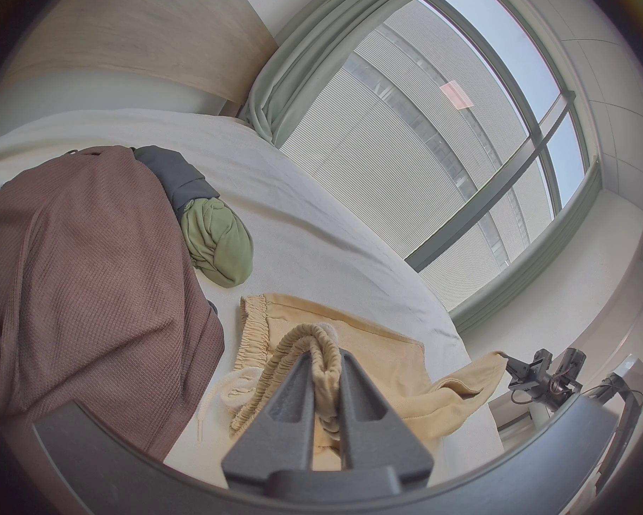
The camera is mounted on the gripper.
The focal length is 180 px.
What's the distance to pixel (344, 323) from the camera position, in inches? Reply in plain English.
From where the picture was taken, pixel (344, 323) is about 11.9 inches away.
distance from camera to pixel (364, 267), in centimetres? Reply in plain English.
In this image, the depth of pixel (364, 267) is roughly 57.3 centimetres.
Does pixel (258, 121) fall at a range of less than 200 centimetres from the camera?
Yes.
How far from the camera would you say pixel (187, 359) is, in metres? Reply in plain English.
From the viewpoint of this photo, pixel (187, 359) is 0.127 metres away.
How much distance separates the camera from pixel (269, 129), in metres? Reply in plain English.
From where the picture was taken, pixel (269, 129) is about 0.864 metres away.
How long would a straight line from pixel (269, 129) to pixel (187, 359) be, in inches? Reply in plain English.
Measured point to point, pixel (269, 129) and pixel (187, 359) are 43.3 inches apart.
